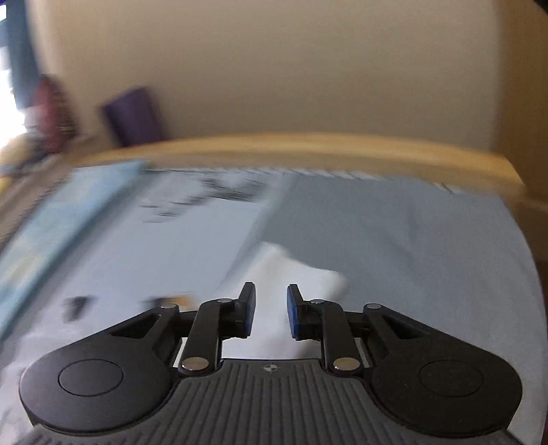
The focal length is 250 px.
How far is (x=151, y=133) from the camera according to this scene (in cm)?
97.5

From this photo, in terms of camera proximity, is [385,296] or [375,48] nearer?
[385,296]

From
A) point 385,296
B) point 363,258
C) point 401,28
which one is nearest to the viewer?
point 385,296

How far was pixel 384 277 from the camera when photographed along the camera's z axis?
0.246m

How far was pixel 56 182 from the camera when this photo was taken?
86.3 centimetres

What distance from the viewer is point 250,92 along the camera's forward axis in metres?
0.810

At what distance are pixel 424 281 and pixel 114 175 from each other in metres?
0.713

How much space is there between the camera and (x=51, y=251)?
424 millimetres

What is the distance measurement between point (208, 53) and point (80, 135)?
73.0 cm

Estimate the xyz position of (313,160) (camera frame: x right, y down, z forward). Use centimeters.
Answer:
(7.4, -12.1, 43.1)

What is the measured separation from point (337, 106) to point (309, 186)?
1.594ft

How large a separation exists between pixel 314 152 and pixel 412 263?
0.839ft

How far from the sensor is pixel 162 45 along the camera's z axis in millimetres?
767

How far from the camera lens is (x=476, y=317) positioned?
0.178 metres

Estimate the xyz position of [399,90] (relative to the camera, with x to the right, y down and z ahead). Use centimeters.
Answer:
(37.9, -41.2, 60.7)

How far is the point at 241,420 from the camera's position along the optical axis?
40 millimetres

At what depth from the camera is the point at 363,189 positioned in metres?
0.364

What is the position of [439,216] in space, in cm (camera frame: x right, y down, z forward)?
(22.3, -1.7, 28.7)

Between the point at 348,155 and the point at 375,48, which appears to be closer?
the point at 348,155

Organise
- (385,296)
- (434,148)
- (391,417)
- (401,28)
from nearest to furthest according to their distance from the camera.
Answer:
1. (391,417)
2. (385,296)
3. (434,148)
4. (401,28)

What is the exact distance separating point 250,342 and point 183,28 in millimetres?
1028

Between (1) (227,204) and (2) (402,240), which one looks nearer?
(2) (402,240)

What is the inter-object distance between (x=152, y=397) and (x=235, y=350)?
0.197m
